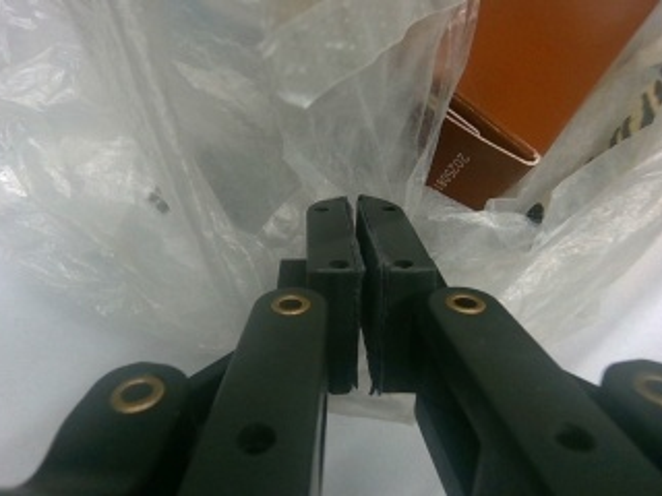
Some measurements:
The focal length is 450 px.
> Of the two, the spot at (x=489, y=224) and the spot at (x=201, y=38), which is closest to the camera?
spot at (x=489, y=224)
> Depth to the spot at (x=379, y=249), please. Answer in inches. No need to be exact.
3
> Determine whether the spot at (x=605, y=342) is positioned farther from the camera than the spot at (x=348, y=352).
Yes
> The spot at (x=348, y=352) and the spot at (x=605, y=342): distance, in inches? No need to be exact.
4
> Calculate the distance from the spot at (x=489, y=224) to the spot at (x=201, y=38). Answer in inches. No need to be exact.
5
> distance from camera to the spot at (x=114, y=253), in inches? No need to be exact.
5
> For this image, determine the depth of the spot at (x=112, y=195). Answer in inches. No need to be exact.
5
